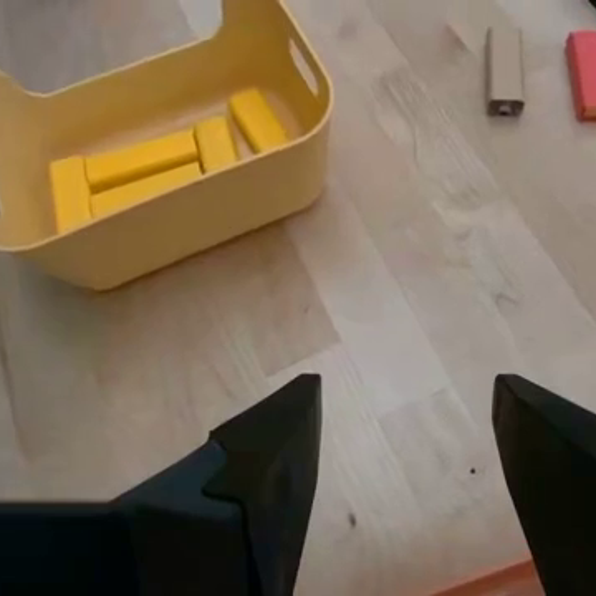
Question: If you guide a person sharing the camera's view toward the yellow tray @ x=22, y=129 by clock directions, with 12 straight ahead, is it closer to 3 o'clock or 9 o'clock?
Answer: 9 o'clock

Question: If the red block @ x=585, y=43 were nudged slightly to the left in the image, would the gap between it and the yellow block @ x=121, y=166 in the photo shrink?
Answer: yes

